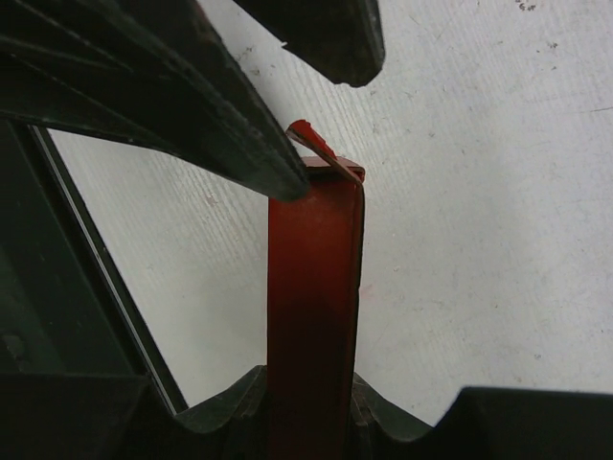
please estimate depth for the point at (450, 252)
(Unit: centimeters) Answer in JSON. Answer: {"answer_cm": 20.8}
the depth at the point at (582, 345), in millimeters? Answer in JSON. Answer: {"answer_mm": 215}
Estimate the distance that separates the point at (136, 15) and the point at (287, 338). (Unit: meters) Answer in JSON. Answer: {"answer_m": 0.081}
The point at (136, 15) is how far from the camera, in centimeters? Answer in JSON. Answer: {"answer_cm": 4.2}
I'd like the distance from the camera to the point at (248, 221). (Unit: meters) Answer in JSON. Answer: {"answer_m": 0.206}
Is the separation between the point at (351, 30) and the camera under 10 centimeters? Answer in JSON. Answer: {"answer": true}
